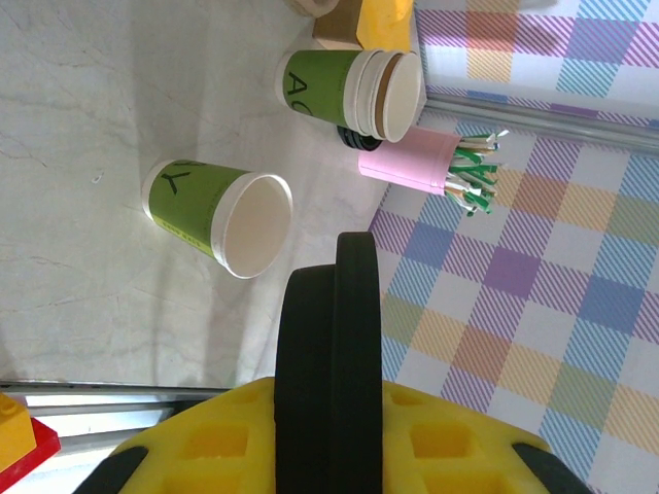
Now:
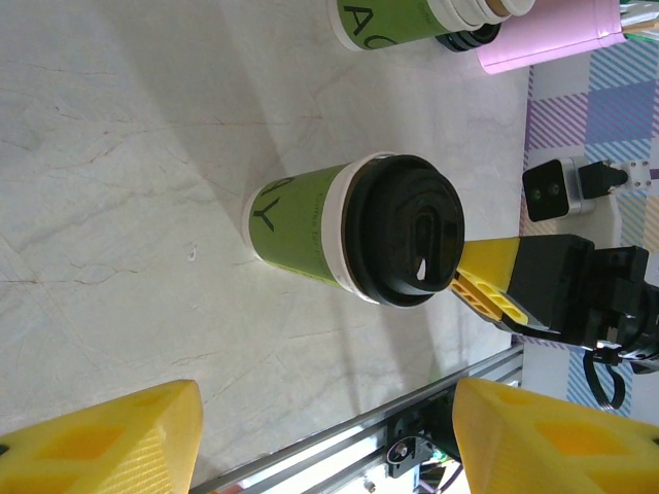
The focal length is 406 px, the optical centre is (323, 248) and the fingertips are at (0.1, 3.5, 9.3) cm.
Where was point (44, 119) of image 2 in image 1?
[44, 14]
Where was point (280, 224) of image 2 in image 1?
[183, 191]
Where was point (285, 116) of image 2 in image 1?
[215, 119]
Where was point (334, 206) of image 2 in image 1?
[234, 195]
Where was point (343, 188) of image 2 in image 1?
[244, 186]
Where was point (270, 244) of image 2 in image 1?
[166, 202]
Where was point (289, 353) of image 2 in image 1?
[129, 301]
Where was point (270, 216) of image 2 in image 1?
[177, 182]
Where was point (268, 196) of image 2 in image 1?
[180, 167]
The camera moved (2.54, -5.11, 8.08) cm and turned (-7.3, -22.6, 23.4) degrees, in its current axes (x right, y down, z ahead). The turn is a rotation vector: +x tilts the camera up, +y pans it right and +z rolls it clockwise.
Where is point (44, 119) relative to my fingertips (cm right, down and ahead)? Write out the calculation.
In image 1: (44, 14)
Lens distortion: small
With the camera's turn undone = (44, 14) rotated by (7.3, 22.6, -23.4) degrees = (160, 82)
Disparity in x = 160 - 44 = 116 px
Pixels from centre = 160 - 323 = -163 px
Depth = (focal length × move right - pixels from centre × move ahead) / disparity = (406 × 2.54 - (-163) × 8.08) / 116 = (1031.24 - (-1317.04)) / 116 = 2348.28 / 116 = 20.2 cm
Right of the camera ≈ -14.0 cm
Down from the camera ≈ -6.5 cm
Offset = (right, down, depth) - fingertips = (-14.0, -6.5, 20.2) - (0.1, 3.5, 9.3) = (-14.1, -10.0, 10.9) cm
Between the fingers? no
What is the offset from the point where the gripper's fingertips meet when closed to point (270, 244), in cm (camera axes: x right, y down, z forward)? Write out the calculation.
In image 1: (166, 202)
Lens distortion: small
With the camera's turn undone = (166, 202) rotated by (7.3, 22.6, -23.4) degrees = (313, 186)
Disparity in y = 186 - 244 = -58 px
Pixels from centre = 186 - 248 = -62 px
Depth = (focal length × move down - pixels from centre × move ahead) / disparity = (406 × (-5.11) - (-62) × 8.08) / (-58) = (-2074.66 - (-500.96)) / (-58) = -1573.7 / (-58) = 27.1 cm
Right of the camera = (x - centre x) × depth / focal length = (270 - 323) × 27.1 / 406 = -3.5 cm
Down from the camera = (y - centre y) × depth / focal length = (244 - 248) × 27.1 / 406 = -0.3 cm
Offset = (right, down, depth) - fingertips = (-3.5, -0.3, 27.1) - (0.1, 3.5, 9.3) = (-3.6, -3.8, 17.8) cm
Between the fingers? no
